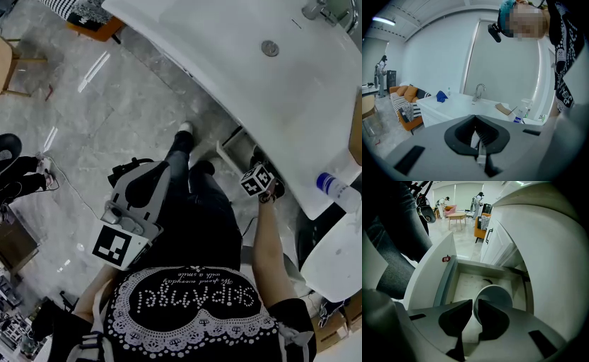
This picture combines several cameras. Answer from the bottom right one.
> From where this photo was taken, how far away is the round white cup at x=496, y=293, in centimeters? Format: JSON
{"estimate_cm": 11.7}
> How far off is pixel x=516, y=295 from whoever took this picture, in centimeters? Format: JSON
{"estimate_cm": 15.5}
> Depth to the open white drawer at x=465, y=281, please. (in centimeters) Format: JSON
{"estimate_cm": 18.3}
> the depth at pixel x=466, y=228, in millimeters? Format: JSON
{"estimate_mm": 1459}
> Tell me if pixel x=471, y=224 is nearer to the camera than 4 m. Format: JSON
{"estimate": true}
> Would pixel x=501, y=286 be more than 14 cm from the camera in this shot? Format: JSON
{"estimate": true}
